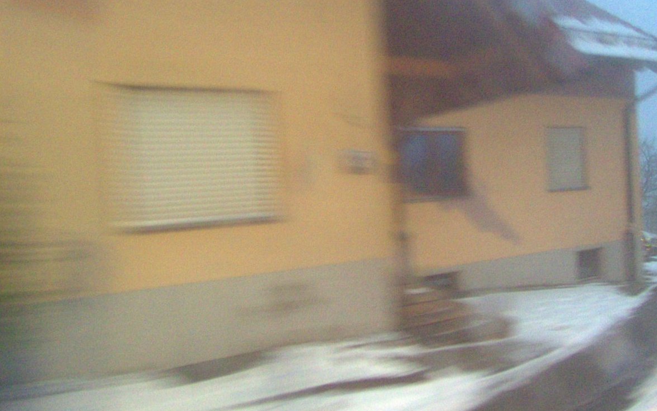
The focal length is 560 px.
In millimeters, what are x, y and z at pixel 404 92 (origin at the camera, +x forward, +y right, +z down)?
(8327, 1136, -1615)

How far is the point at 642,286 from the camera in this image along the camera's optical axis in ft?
35.7

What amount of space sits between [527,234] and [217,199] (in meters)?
7.24

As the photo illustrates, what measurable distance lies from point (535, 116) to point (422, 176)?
2937 mm

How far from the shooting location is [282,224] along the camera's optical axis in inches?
219

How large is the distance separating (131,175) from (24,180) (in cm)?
84

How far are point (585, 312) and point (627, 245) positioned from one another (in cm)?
512

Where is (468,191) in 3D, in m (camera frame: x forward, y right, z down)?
(10.01, 2.53, -0.25)

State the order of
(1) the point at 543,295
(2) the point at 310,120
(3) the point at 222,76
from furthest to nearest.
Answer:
(1) the point at 543,295
(2) the point at 310,120
(3) the point at 222,76

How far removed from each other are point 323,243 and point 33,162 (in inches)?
107

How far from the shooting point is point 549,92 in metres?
10.9

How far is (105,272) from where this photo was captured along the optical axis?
4.80 m

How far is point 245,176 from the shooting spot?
17.8 feet

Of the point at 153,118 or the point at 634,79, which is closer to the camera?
the point at 153,118

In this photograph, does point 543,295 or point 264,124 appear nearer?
point 264,124

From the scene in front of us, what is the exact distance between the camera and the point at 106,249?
4781 mm

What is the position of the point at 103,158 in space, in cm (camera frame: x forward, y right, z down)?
(477, -192, -38)

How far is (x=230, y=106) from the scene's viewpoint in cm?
536

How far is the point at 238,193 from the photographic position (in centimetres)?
542

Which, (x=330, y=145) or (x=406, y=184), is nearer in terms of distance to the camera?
(x=330, y=145)

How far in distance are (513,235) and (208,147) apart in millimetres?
7053

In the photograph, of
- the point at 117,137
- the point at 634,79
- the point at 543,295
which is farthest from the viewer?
the point at 634,79

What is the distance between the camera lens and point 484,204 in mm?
10119
